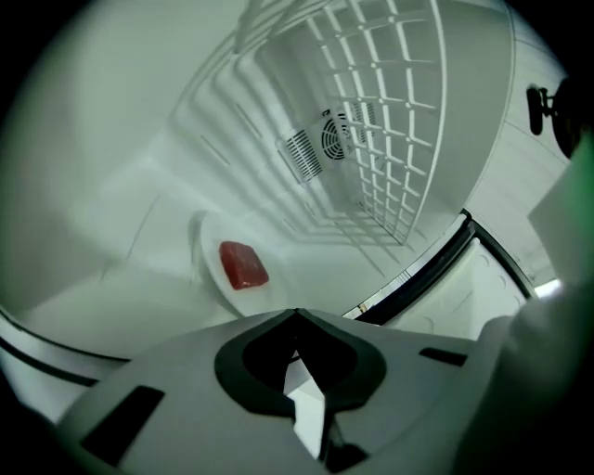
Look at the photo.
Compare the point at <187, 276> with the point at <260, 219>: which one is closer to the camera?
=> The point at <187, 276> is the nearer one.
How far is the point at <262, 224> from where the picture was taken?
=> That's 283 mm.
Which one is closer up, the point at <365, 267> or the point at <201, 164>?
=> The point at <201, 164> is closer to the camera.
